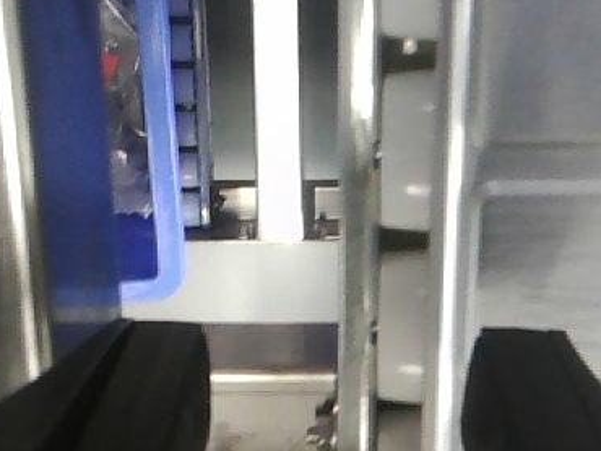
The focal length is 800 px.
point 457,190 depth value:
12.5 cm
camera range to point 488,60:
13.0 cm
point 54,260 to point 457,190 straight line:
6.7 cm
